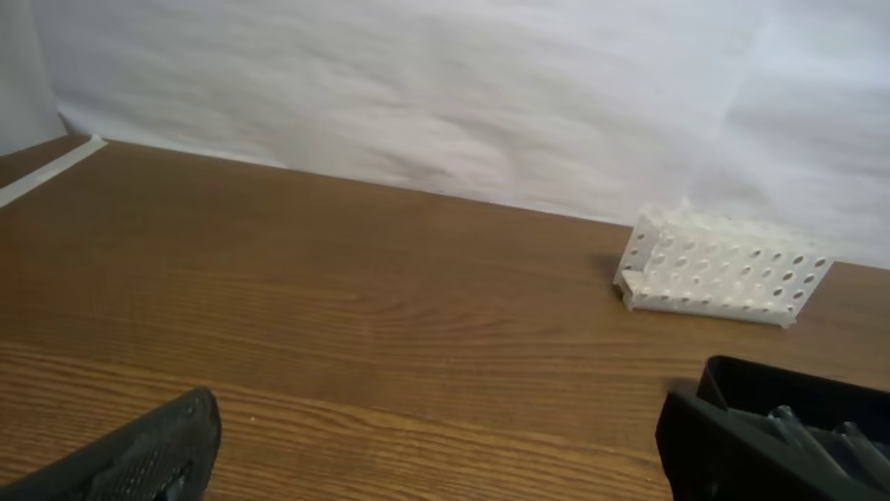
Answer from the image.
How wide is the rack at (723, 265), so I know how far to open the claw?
10.2 centimetres
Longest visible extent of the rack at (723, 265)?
19.0 centimetres
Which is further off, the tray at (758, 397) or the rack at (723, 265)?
the rack
